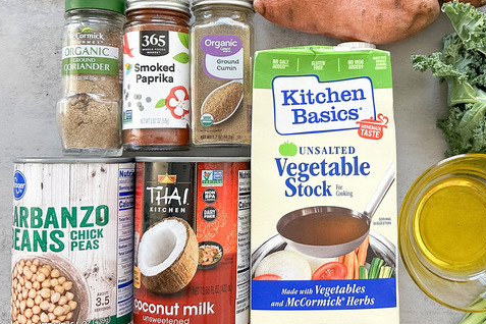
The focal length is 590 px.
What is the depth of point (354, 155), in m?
0.363
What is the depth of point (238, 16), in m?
0.393
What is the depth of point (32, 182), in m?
0.345
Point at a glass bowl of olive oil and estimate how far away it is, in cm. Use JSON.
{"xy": [475, 231], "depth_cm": 37.3}
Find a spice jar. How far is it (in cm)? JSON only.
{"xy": [92, 70], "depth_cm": 37.5}
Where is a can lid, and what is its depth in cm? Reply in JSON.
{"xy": [71, 160], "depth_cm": 34.4}
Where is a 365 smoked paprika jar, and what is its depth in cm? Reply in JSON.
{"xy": [157, 72], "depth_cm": 37.5}
